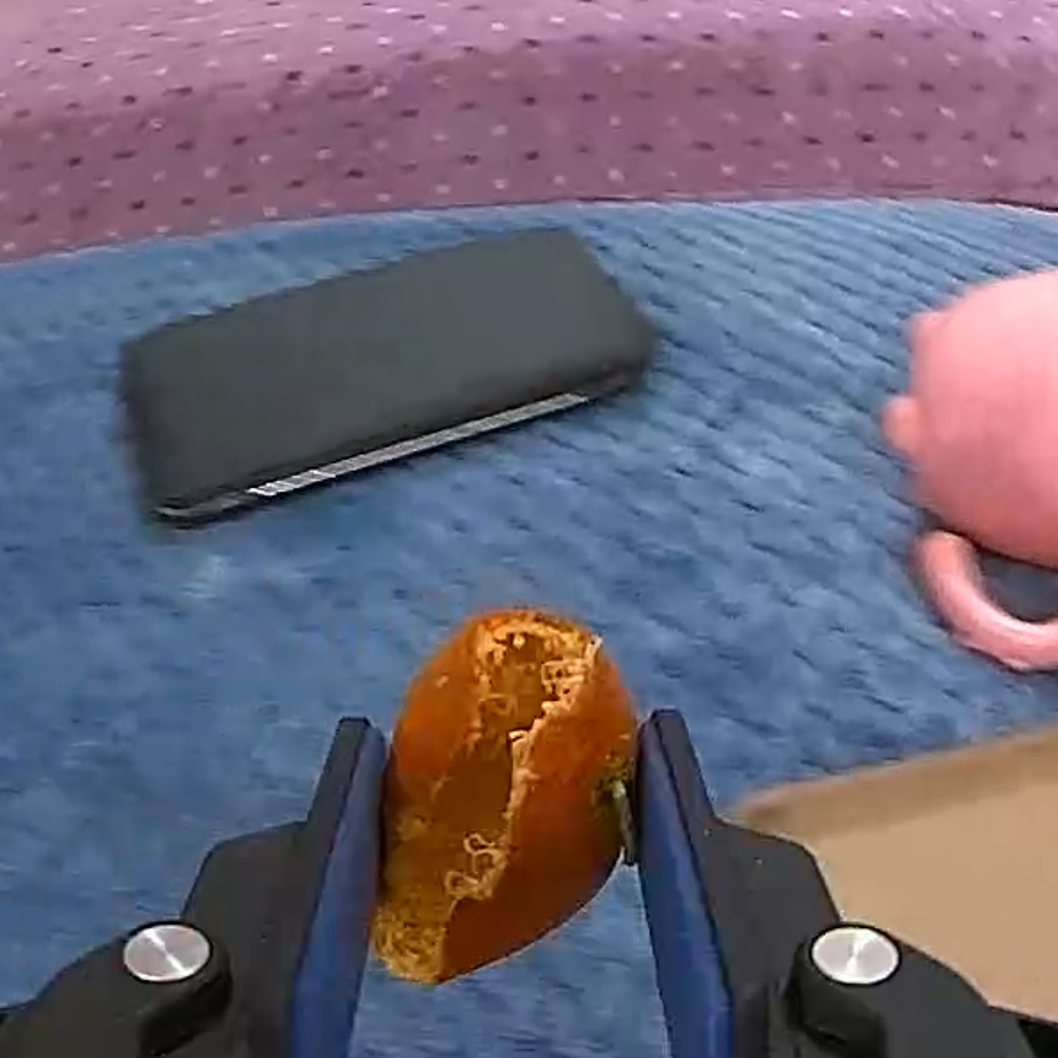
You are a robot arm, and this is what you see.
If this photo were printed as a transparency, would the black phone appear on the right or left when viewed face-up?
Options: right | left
left
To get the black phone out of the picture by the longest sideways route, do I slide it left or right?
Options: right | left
right
